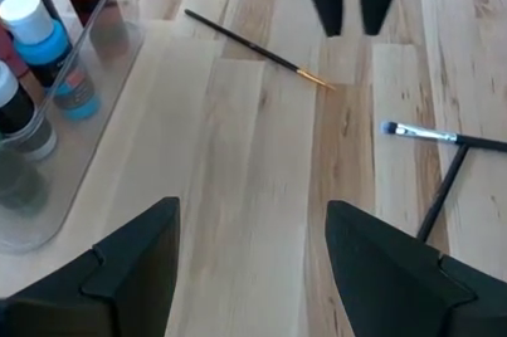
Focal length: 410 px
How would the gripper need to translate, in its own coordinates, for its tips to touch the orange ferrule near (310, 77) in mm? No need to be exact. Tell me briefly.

62 mm to the right, 1 mm up and 236 mm forward.

